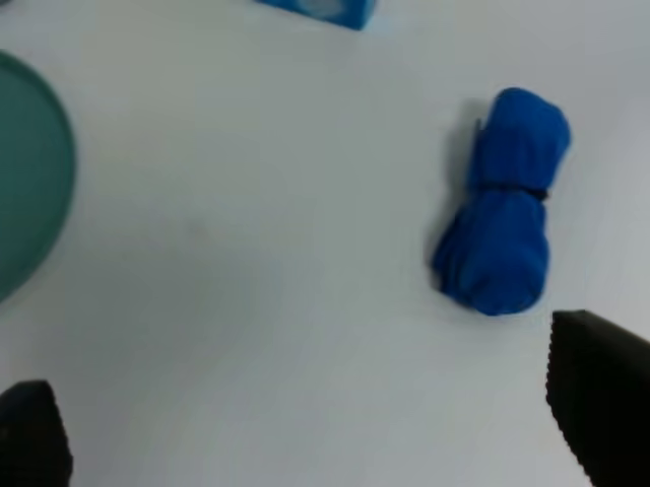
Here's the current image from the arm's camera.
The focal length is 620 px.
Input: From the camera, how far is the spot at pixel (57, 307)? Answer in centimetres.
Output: 39.5 cm.
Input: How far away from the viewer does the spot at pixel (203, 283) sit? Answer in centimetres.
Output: 40.7 cm.
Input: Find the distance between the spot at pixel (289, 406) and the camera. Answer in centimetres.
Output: 37.9 cm.
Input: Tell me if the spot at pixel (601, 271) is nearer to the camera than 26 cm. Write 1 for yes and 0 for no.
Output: 0
